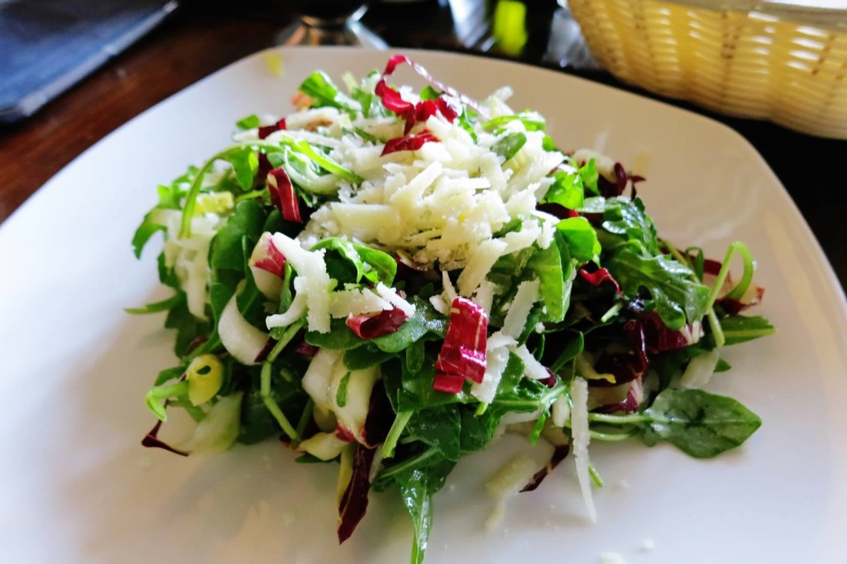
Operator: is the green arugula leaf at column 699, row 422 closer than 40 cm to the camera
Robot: yes
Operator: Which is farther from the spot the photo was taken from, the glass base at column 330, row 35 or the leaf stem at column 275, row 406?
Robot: the glass base
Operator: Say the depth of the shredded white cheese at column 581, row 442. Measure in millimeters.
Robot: about 271 mm
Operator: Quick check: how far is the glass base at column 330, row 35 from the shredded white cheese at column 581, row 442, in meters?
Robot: about 0.311 m
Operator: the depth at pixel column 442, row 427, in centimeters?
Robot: about 26.3 cm
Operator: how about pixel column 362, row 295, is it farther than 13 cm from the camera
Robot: yes
